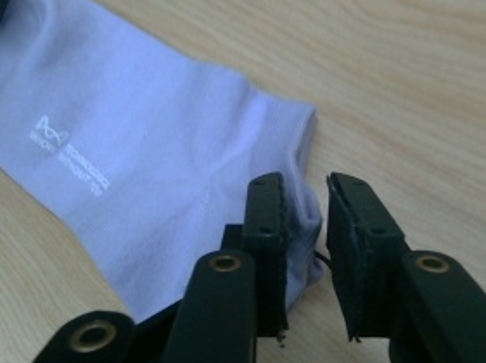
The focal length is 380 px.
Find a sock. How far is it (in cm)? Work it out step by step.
Pixel: (132, 132)
Edge pixels: (89, 252), (183, 56)
Size in the image = sqrt((183 - 89)^2 + (252 - 56)^2) = 217 px
Real size ≈ 8.8 cm
Depth = focal length * real size / size in the image = 380 * 8.8 / 217 = 15.4 cm
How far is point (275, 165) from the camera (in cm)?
11.8
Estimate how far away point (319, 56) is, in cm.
16.1
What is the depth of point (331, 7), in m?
0.170
